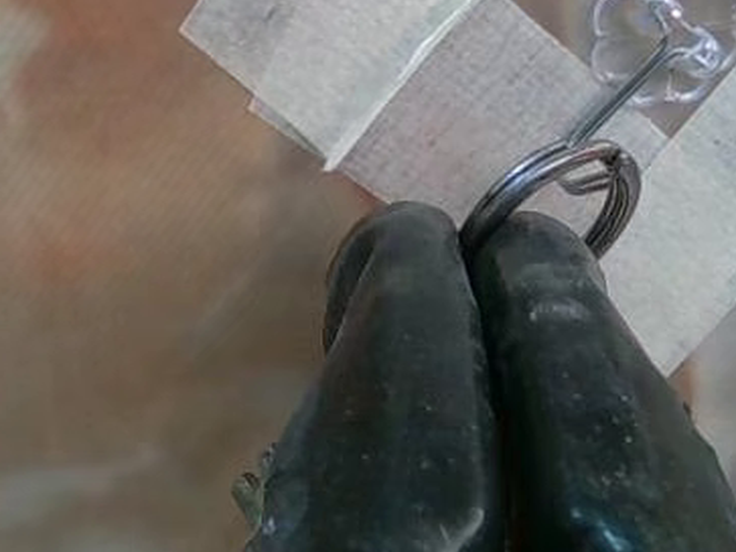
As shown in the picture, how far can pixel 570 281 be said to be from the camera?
0.079 meters

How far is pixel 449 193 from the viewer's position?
0.418 feet

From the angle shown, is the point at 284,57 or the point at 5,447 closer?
the point at 284,57

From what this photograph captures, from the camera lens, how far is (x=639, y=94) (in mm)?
123

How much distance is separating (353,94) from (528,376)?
6.3 cm

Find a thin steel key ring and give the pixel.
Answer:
[560, 169]

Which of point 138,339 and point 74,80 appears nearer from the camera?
point 74,80

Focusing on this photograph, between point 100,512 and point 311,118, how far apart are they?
3.37 inches

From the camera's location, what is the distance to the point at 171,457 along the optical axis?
0.149 m

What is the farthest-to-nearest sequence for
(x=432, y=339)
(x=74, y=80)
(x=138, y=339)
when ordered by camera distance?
(x=138, y=339) → (x=74, y=80) → (x=432, y=339)

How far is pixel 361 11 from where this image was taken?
11.0cm

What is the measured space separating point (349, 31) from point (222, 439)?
3.02 inches

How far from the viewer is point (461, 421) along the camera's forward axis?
0.060 meters

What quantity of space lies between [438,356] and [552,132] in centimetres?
6.9

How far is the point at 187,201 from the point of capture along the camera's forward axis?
0.122 m

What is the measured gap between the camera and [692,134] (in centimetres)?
12.8

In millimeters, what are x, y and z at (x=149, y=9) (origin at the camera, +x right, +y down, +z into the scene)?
(-29, -36, 106)

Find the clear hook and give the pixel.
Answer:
(659,39)

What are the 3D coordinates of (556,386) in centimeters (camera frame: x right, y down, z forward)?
(1.4, 0.8, 6.4)
